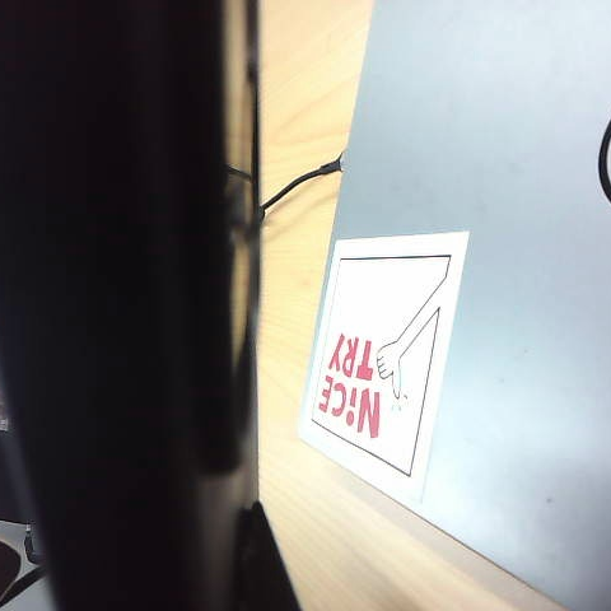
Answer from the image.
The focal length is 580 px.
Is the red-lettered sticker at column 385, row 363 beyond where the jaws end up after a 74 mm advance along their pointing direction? Yes
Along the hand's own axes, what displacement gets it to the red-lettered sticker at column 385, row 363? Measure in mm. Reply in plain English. Move 48 mm right, 54 mm down and 116 mm forward.
